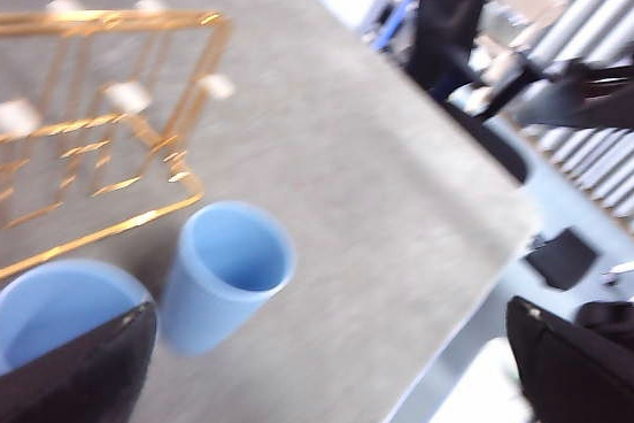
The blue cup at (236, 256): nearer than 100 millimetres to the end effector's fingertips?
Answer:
No.
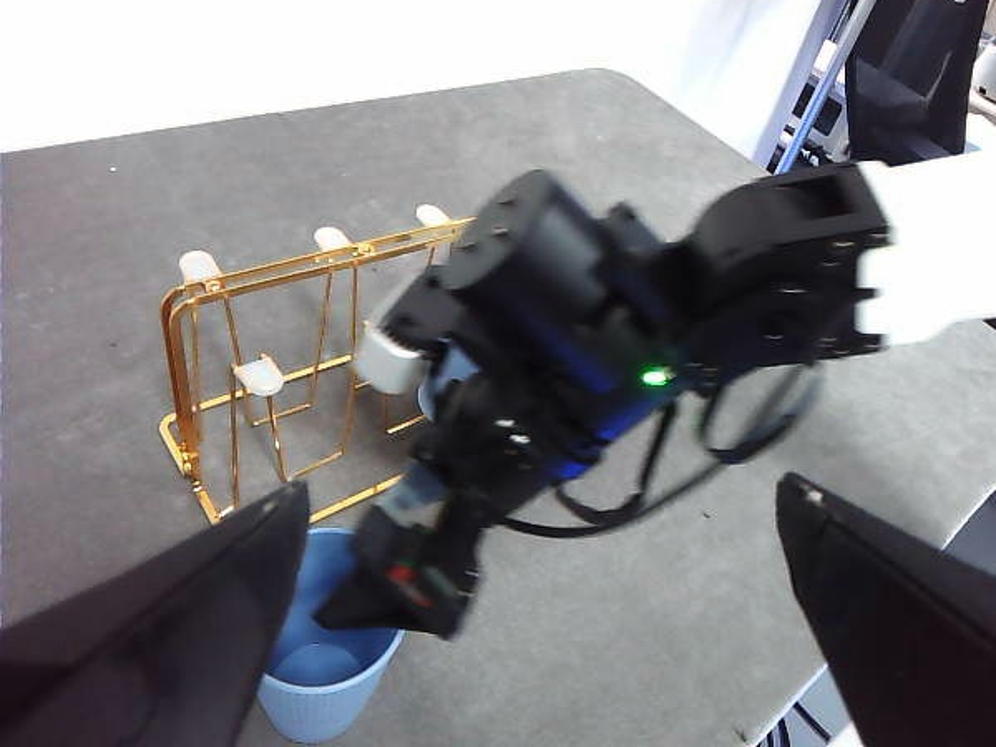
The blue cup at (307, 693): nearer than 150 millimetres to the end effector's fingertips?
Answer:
No.
